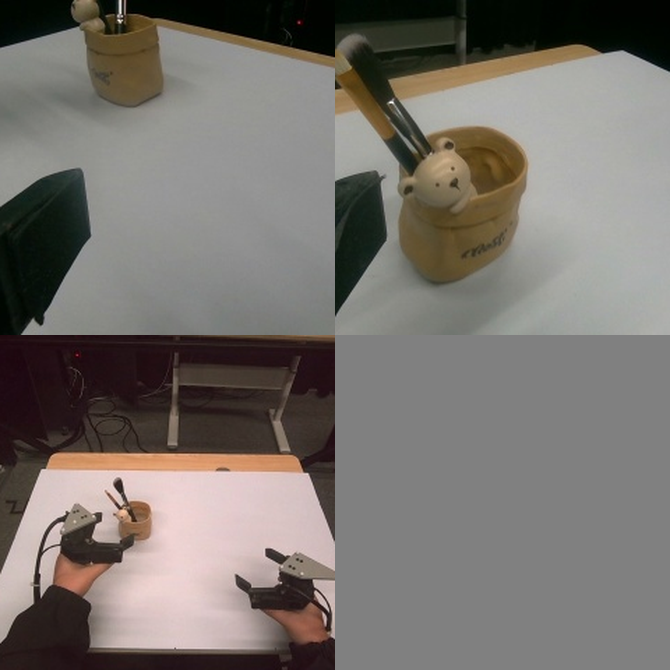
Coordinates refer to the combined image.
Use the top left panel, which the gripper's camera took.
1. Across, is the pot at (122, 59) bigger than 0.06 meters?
Yes.
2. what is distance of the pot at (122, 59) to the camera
29.8 centimeters or so.
